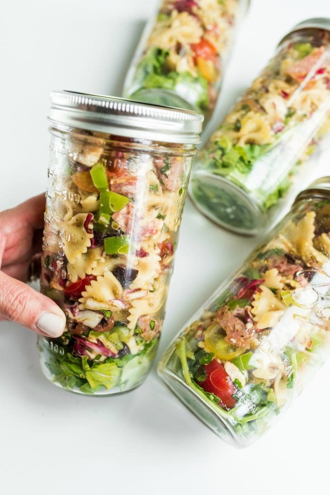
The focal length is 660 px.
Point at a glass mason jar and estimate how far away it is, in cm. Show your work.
Pixel: (112, 234)
Edges: (95, 393), (124, 101)
Size in the image = sqrt((124 - 95)^2 + (393 - 101)^2) = 293 px
Real size: about 18.0 cm
Distance from the camera = focal length * real size / size in the image = 660 * 18.0 / 293 = 40.5 cm
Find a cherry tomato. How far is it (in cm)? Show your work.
Pixel: (218, 383)
Edges: (208, 364), (231, 406)
Size in the image = sqrt((231 - 208)^2 + (406 - 364)^2) = 48 px
Real size: about 3.2 cm
Distance from the camera = focal length * real size / size in the image = 660 * 3.2 / 48 = 44.0 cm
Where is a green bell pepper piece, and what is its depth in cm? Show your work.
Pixel: (111, 201)
Edges: (100, 202), (129, 201)
Size in the image = sqrt((129 - 100)^2 + (202 - 201)^2) = 29 px
Real size: about 1.7 cm
Distance from the camera = focal length * real size / size in the image = 660 * 1.7 / 29 = 38.7 cm
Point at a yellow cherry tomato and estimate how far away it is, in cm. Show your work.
Pixel: (220, 344)
Edges: (206, 330), (234, 357)
Size in the image = sqrt((234 - 206)^2 + (357 - 330)^2) = 39 px
Real size: about 2.6 cm
Distance from the camera = focal length * real size / size in the image = 660 * 2.6 / 39 = 44.0 cm
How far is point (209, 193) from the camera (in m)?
0.546
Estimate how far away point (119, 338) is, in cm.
43.3
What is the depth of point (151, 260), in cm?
41.5
